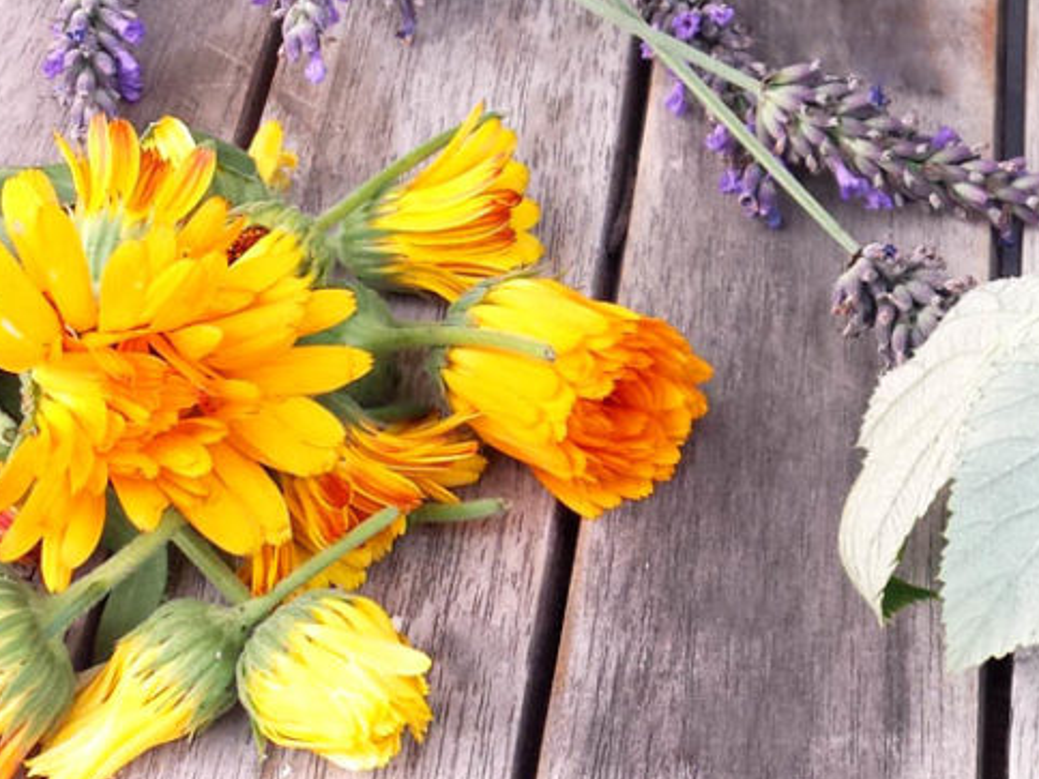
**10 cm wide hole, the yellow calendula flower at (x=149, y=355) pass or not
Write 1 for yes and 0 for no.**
1

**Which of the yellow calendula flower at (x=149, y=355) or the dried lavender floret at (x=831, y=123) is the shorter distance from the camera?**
The yellow calendula flower

